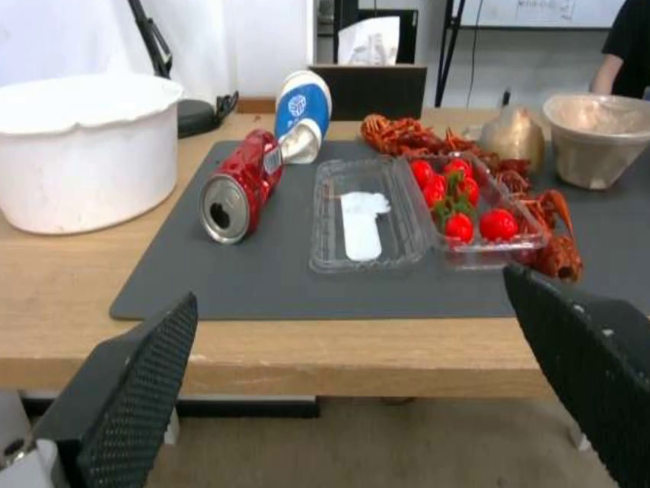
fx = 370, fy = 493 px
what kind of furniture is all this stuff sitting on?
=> a light wooden table
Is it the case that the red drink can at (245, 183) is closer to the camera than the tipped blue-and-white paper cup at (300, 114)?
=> Yes.
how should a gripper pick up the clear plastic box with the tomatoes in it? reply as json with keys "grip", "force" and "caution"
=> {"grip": "hold opposite side walls of the box", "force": "gentle", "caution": "keep it level so the tomatoes don't roll out, and don't crush the thin plastic"}
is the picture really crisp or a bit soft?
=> a bit soft
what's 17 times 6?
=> 102
